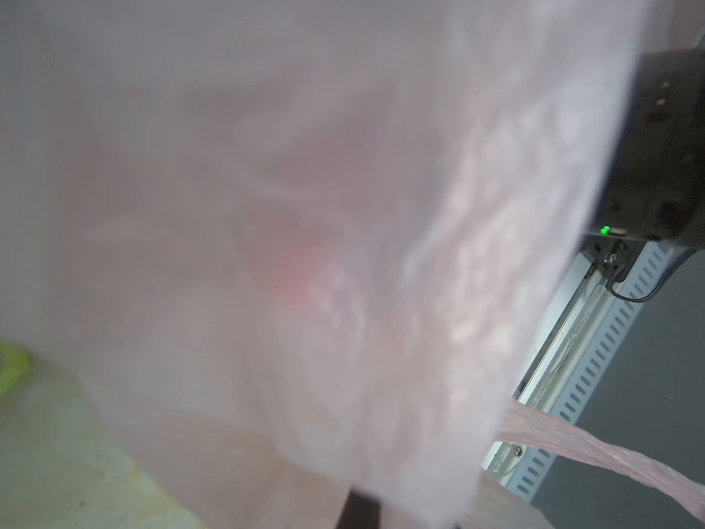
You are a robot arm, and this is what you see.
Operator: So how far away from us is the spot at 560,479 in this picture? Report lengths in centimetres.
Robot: Its depth is about 29.8 cm.
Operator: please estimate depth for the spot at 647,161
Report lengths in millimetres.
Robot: Close to 81 mm.
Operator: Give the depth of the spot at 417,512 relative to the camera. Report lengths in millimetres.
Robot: Depth: 144 mm.
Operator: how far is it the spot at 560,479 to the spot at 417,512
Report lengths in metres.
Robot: Roughly 0.275 m in a straight line.
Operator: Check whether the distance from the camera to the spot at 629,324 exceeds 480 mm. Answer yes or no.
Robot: no
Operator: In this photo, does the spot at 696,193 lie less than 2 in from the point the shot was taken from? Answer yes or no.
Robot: no
